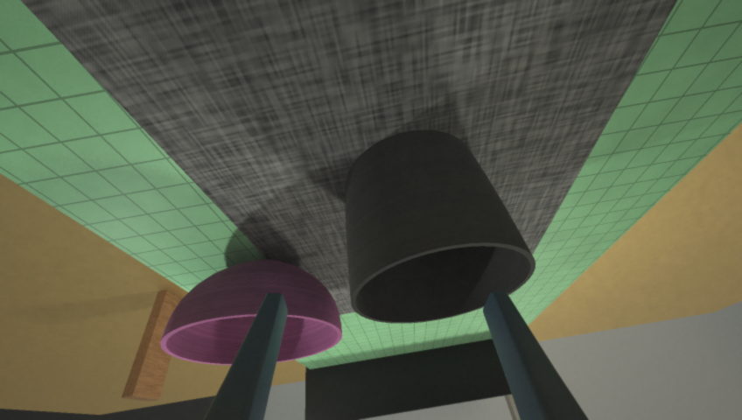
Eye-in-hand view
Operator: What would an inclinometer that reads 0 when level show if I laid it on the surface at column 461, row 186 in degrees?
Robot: 89
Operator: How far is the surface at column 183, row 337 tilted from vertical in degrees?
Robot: 7
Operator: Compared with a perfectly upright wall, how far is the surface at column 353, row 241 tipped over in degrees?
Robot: 1
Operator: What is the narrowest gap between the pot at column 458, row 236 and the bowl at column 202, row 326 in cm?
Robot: 6.1
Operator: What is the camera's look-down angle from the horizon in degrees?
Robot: 38
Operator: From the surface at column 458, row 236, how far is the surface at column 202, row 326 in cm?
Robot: 31.2
